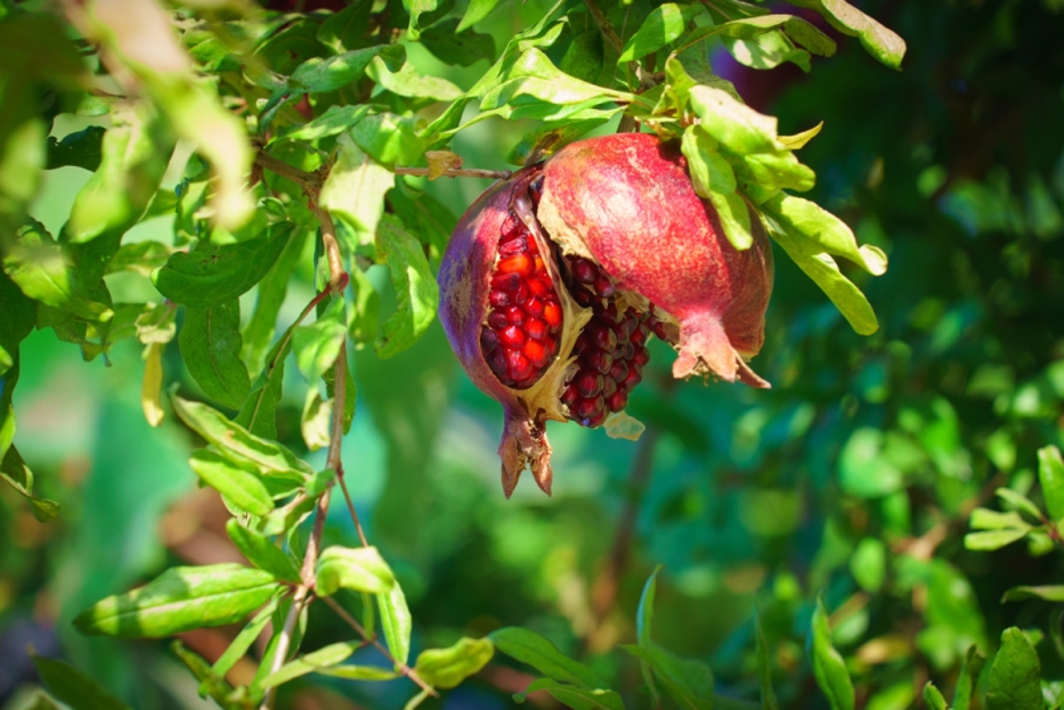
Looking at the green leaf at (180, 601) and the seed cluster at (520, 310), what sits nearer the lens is the green leaf.
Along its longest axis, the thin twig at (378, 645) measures 1.7 in.
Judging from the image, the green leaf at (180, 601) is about 2.2 in long.
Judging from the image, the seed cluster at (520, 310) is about 2.2 in long.
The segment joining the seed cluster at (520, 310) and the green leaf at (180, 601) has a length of 5.4 in.
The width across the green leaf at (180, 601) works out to 0.7 in.
